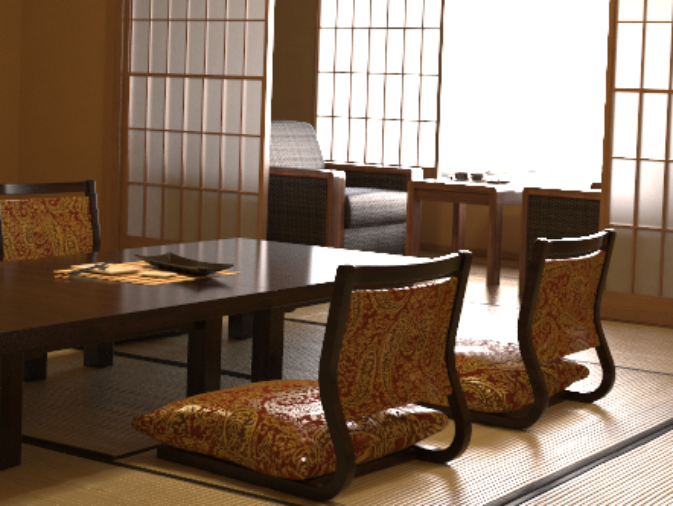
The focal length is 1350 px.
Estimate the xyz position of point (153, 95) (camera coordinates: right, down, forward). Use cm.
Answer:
(-149, -129, 1118)

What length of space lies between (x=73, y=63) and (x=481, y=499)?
16.8 ft

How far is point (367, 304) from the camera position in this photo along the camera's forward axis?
311 cm

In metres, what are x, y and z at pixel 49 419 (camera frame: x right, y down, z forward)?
(-0.78, 0.45, 3.86)

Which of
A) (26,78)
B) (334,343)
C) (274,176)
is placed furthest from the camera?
(26,78)

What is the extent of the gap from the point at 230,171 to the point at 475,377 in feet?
20.7

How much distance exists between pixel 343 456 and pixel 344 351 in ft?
0.77

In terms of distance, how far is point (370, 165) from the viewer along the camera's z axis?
26.0 ft

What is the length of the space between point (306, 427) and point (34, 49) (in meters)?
5.14

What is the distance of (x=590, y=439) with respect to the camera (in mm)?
3727

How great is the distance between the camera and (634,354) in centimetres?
501

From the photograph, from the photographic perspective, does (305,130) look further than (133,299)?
Yes

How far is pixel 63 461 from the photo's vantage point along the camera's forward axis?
344 centimetres

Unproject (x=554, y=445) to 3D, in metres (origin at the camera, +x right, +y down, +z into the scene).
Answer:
(0.59, 0.52, 3.66)

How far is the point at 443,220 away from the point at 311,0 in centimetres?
173

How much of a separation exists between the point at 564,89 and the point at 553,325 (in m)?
10.9

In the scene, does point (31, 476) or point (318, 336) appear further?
point (318, 336)

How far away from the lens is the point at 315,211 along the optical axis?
7.18 metres

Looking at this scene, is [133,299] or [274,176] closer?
[133,299]

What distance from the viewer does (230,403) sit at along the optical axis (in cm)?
338

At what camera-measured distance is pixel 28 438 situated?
3657 millimetres

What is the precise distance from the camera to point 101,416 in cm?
390

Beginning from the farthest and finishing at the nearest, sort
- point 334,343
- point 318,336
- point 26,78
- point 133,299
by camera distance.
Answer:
point 26,78 > point 318,336 > point 133,299 > point 334,343
